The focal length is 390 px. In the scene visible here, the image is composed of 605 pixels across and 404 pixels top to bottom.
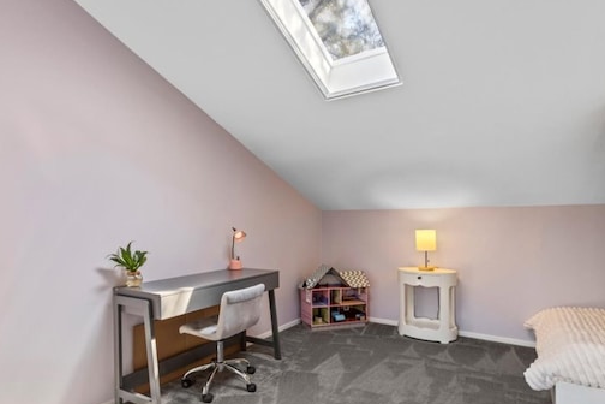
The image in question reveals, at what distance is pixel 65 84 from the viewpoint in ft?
7.18

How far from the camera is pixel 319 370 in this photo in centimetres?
298

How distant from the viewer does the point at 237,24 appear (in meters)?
2.18

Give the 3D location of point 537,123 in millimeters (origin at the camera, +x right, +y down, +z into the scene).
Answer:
(1537, -512, 2655)

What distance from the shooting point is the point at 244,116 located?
121 inches

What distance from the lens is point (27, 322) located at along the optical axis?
1.94 m

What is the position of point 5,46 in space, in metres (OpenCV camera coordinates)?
(-1.51, -0.79, 1.92)

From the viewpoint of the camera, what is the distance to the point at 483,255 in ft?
12.8

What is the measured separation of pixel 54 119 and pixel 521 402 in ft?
10.8

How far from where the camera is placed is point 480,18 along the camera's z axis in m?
1.96

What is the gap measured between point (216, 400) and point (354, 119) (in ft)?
7.13

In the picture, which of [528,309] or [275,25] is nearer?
[275,25]

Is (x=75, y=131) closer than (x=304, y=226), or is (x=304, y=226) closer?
(x=75, y=131)

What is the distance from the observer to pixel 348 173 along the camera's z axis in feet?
12.3

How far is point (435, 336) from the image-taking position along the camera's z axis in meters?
3.75

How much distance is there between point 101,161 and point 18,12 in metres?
0.86

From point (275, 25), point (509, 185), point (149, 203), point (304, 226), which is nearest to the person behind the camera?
point (275, 25)

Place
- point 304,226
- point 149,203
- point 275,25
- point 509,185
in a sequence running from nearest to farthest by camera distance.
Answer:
point 275,25
point 149,203
point 509,185
point 304,226

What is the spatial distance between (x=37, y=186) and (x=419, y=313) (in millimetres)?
3677

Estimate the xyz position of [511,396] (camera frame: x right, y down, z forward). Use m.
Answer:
(1.37, 1.28, 2.58)

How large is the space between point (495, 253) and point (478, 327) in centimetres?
76

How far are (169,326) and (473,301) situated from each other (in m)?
2.91

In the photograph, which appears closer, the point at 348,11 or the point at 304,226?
the point at 348,11
